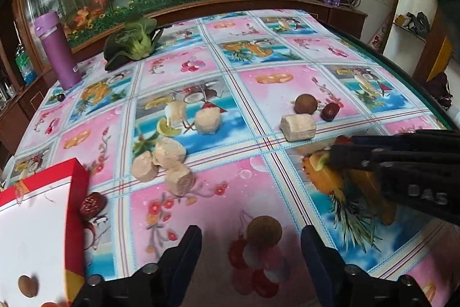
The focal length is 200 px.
Q1. With view-space z negative in front of the camera, would the smooth red date at x=330, y=111 or the round brown fruit at x=264, y=231 have a z of greater magnitude? Answer the smooth red date at x=330, y=111 or the round brown fruit at x=264, y=231.
A1. The smooth red date

Q2. If a sonar at the camera pinged, whose echo would come back first, the round brown fruit at x=264, y=231 or the smooth red date at x=330, y=111?
A2. The round brown fruit

Q3. If the arm picks up the wrinkled red date at x=93, y=205 and sets it down on the smooth red date at x=330, y=111, is its sideways motion in the image leftward?
A3. No

Q4. If the camera pans steadily, which direction, left or right, keeps the red tray at x=78, y=192 in view the longest?
A4. Left

Q5. If something is placed just right of the smooth red date at x=330, y=111 in the picture, is it on the side of the smooth red date at x=330, y=111 that faces the wrinkled red date at x=93, y=205?
A5. No

